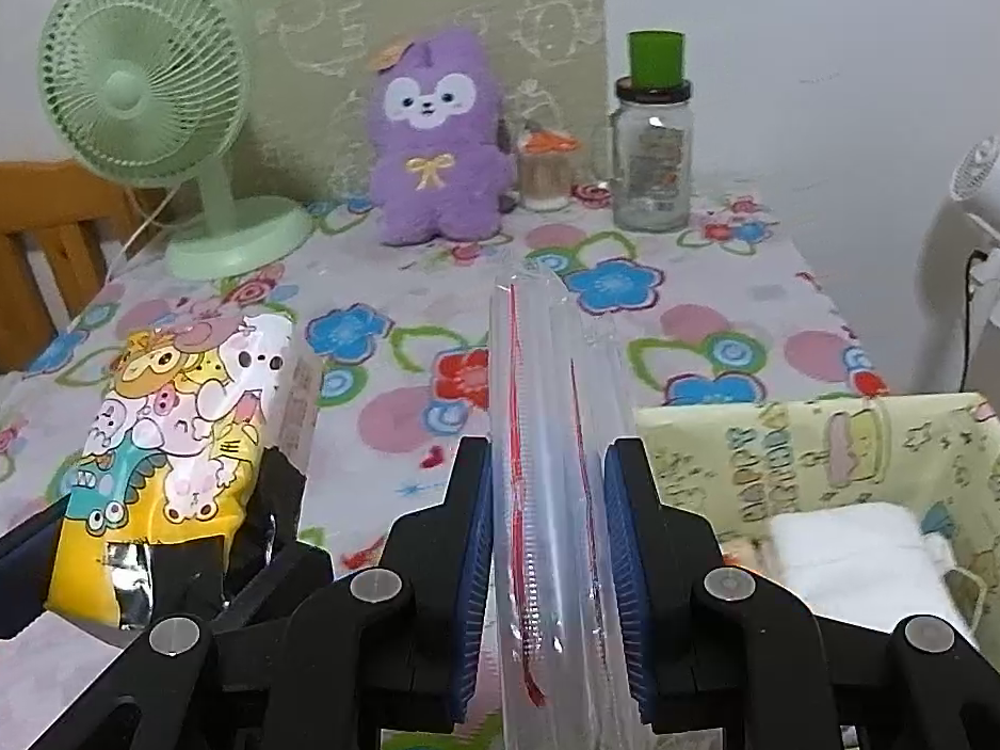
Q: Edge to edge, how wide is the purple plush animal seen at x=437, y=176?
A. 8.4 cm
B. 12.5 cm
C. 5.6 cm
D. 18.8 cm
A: B. 12.5 cm
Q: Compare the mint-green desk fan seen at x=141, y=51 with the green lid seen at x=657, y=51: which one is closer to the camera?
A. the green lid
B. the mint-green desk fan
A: B. the mint-green desk fan
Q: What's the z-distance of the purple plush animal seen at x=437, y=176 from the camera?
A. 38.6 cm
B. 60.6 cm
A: B. 60.6 cm
